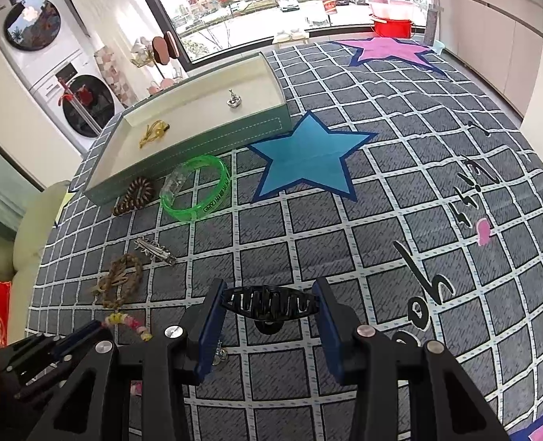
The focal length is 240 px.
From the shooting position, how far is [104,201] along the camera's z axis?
28.0 cm

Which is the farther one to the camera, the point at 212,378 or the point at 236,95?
the point at 236,95

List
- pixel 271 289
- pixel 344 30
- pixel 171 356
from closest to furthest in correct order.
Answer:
pixel 171 356 → pixel 271 289 → pixel 344 30

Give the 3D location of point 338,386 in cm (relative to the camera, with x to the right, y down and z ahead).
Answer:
(4.1, 10.0, 11.9)

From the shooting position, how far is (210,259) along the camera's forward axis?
0.627 ft

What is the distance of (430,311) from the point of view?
0.414 feet

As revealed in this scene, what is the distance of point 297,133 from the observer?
246mm

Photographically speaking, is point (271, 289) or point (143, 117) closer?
point (271, 289)

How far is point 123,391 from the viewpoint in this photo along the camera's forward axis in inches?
2.03

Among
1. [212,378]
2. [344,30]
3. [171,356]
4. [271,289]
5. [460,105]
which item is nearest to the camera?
[171,356]

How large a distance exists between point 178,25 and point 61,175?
155.9 centimetres

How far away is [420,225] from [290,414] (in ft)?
0.523

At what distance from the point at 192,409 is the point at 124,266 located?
155 millimetres

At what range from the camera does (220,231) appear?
204 millimetres

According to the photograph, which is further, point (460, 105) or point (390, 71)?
point (390, 71)

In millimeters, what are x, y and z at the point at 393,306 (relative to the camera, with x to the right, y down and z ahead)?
(79, 55, 136)

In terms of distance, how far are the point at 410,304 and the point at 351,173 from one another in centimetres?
11.8

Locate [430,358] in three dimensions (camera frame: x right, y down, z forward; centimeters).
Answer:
(5.0, 4.3, 5.5)

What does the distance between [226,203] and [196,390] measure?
0.524 feet

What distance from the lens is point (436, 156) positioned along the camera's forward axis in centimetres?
18.5

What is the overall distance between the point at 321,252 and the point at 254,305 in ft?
0.274

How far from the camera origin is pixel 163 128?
1.067 feet

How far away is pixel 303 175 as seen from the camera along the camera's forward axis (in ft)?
0.700
